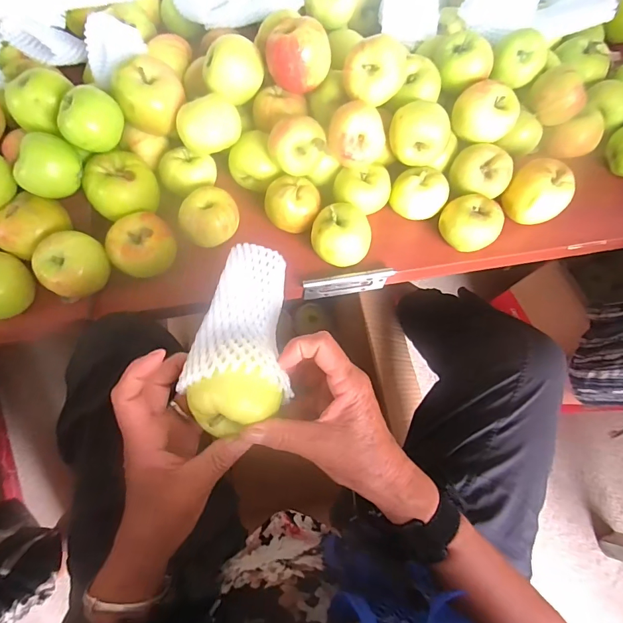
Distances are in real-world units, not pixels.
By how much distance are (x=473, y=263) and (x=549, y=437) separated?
0.21 m

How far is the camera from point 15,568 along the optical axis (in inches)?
17.69

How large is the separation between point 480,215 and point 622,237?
0.686 feet

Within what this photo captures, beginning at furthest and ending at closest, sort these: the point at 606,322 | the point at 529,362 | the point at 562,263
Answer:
1. the point at 562,263
2. the point at 606,322
3. the point at 529,362

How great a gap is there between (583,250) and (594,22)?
0.917ft

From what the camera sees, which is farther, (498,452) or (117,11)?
(117,11)

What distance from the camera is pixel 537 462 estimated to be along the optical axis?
0.43m

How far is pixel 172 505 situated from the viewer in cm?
26.0

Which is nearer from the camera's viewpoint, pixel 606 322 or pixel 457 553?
pixel 457 553

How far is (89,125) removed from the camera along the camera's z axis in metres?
0.38

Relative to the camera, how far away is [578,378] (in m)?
0.61

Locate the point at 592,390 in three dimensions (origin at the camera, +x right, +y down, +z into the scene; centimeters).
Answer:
(41.2, 11.6, 59.0)

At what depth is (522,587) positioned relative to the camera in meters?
0.29

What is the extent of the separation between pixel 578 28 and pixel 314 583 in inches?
26.98

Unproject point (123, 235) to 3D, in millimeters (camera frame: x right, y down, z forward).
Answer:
(-190, -77, 399)

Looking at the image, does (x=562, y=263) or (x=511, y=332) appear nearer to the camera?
(x=511, y=332)

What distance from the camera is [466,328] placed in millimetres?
507

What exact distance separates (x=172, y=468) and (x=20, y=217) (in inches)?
11.82

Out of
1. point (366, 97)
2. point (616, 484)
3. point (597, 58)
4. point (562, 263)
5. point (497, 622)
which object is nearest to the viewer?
point (497, 622)

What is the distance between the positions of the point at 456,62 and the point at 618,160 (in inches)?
9.56

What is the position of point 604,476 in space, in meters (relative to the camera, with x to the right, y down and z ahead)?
(0.583, 0.328, 0.799)

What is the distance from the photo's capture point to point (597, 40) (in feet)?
1.70

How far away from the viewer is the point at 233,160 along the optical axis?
17.53 inches
